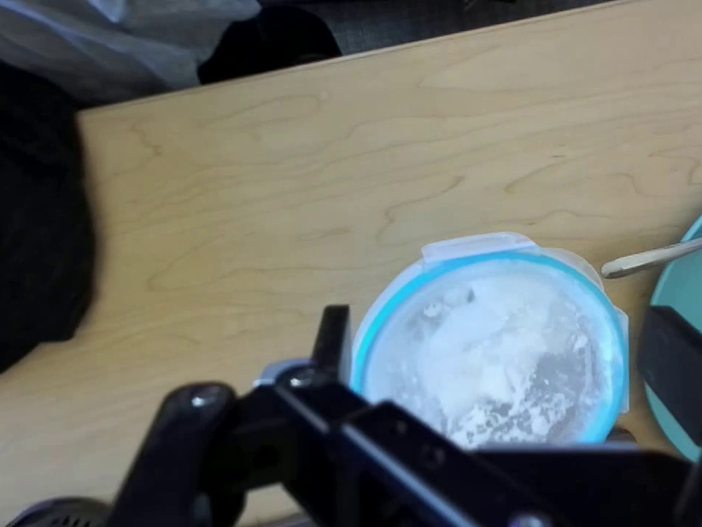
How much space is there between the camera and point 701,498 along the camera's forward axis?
0.070 m

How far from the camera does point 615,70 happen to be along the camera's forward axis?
14.03 inches

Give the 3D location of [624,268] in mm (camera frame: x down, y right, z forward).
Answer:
(4, 189, 357)

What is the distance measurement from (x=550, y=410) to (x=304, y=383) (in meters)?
0.259

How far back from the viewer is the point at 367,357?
302 mm

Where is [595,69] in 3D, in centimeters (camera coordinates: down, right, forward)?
(-13.3, 16.7, 35.6)

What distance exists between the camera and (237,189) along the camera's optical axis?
0.364m

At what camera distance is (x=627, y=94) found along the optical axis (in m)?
0.360

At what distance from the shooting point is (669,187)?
1.228 ft

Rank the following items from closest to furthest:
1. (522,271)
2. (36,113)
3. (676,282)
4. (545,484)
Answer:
(545,484), (522,271), (36,113), (676,282)

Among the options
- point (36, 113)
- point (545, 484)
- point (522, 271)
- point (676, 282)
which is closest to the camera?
point (545, 484)

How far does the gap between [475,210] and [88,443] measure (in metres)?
0.327

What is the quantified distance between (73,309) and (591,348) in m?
0.324

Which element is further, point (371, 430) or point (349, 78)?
point (349, 78)

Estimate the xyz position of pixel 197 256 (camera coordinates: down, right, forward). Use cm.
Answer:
(-0.5, -10.3, 37.4)

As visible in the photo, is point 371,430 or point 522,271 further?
point 522,271

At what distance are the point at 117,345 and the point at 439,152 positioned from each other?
0.855ft

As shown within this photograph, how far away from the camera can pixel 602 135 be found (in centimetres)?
36.5

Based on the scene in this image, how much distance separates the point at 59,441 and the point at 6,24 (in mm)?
277

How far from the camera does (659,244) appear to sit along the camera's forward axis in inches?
15.09

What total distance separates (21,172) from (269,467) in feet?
0.986

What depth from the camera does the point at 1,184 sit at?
33.4 cm

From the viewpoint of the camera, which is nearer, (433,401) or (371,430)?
(371,430)
